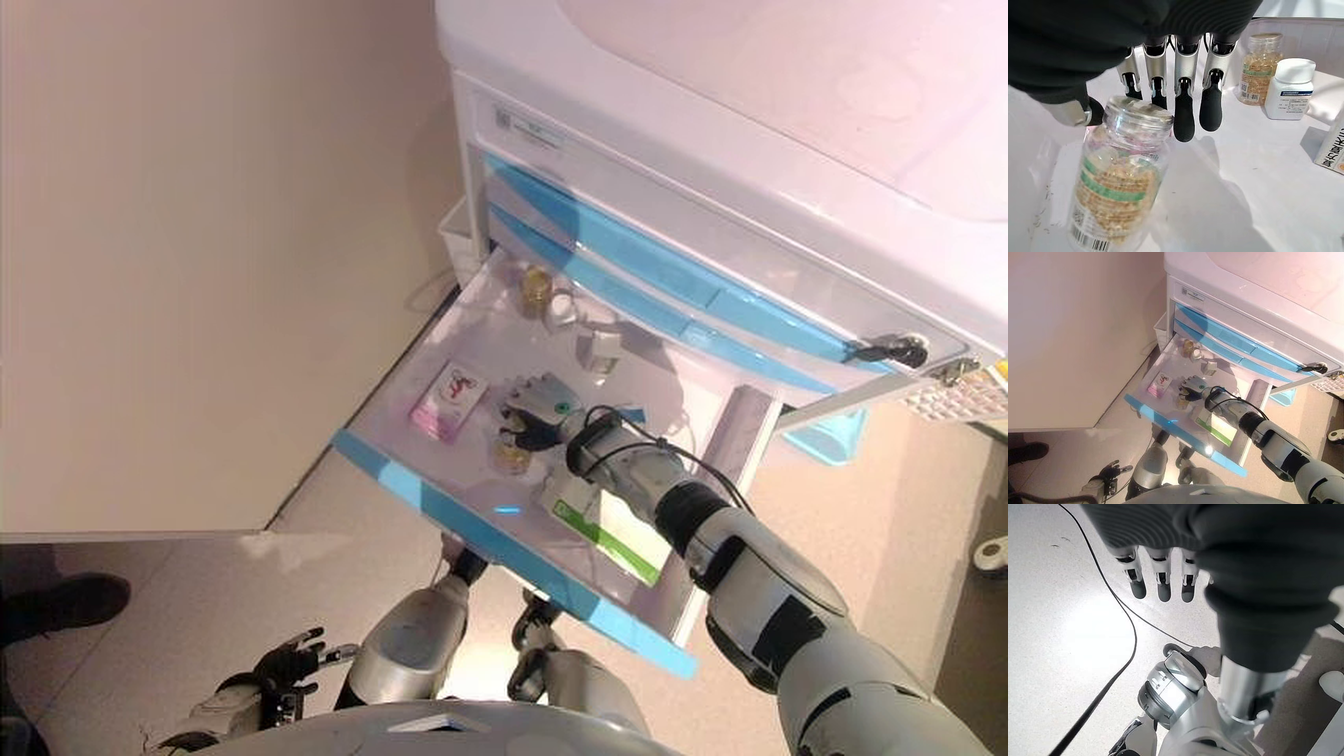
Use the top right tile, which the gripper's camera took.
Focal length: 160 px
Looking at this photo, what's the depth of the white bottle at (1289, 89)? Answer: 18.9 cm
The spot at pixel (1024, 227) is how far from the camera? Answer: 14.7 cm
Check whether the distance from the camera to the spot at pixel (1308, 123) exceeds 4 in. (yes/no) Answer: yes
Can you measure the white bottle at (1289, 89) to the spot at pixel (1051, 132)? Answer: 32.1 cm
